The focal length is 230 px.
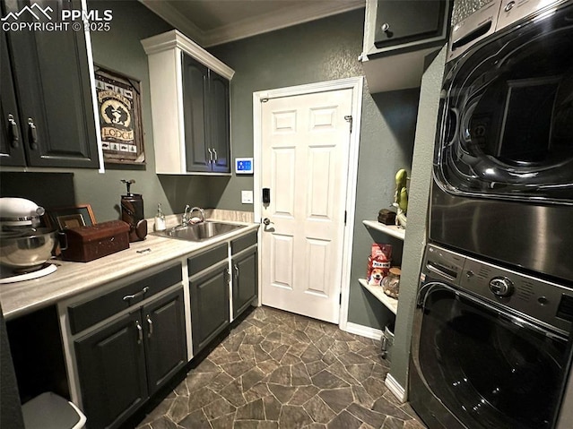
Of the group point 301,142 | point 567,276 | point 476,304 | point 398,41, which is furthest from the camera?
point 301,142

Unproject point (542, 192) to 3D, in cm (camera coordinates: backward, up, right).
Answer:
(-74, 7, 82)

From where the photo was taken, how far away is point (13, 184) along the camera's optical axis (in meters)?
1.21

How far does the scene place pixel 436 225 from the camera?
112 centimetres

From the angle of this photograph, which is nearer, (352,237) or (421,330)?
(421,330)

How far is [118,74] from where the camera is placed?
166cm

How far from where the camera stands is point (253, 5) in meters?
1.88

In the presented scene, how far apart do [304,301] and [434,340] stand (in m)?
1.28

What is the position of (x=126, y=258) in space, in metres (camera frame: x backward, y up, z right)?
(-1.31, -0.25, -0.90)

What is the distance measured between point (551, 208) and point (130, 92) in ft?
7.91

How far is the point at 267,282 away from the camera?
242 centimetres

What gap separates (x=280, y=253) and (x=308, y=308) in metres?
0.60

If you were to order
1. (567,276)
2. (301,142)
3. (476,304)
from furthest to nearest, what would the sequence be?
(301,142) > (476,304) > (567,276)

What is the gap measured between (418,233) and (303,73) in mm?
1622

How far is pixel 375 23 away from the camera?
1238 millimetres

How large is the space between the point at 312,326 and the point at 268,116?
2007mm

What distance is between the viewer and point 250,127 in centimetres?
228

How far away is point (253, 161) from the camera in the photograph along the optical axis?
2301 millimetres

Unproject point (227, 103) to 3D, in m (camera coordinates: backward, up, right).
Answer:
(-2.26, 1.08, -0.57)

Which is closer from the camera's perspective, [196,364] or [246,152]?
[196,364]

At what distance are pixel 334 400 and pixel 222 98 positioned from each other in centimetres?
254

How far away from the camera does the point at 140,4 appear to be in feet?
5.74
